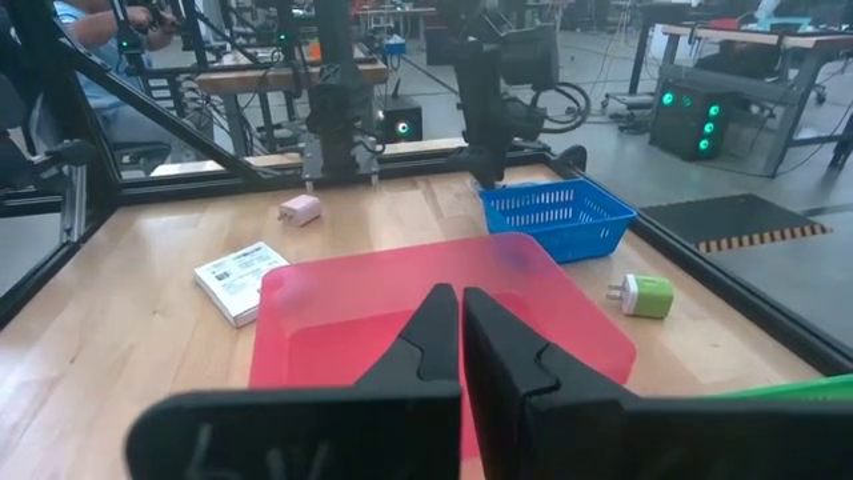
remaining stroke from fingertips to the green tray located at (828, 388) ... 13.4 centimetres
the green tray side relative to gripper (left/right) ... right
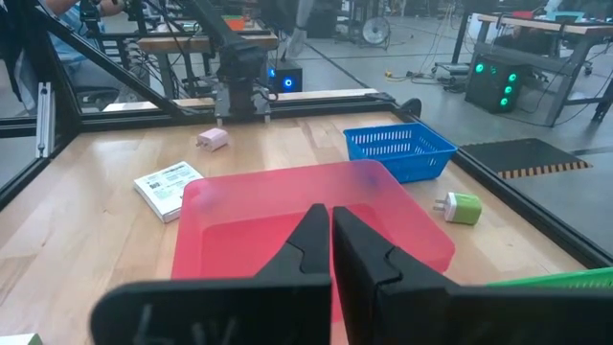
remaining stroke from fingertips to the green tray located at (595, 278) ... 13.4 centimetres
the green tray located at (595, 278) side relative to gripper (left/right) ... right
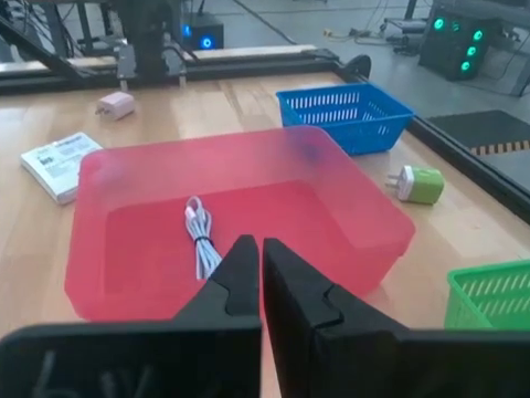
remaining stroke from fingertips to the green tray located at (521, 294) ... 13.2 centimetres
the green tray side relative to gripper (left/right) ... right
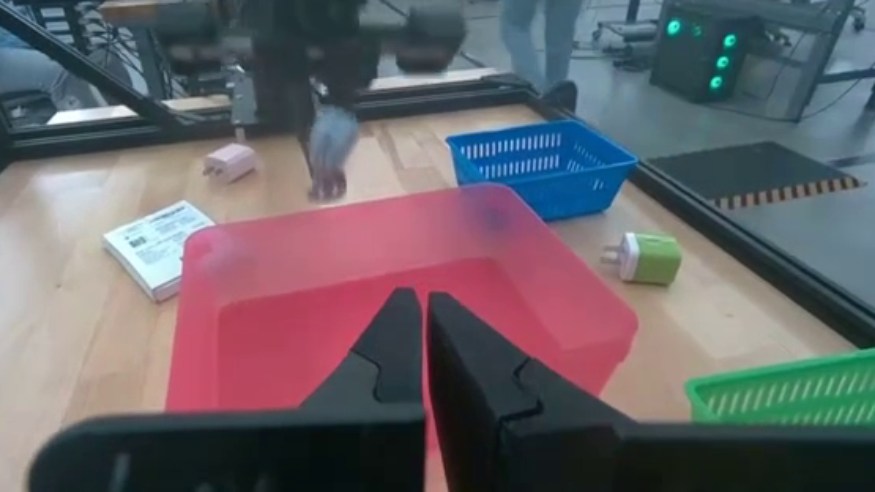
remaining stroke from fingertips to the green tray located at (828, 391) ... 13.4 centimetres
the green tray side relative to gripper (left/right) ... right
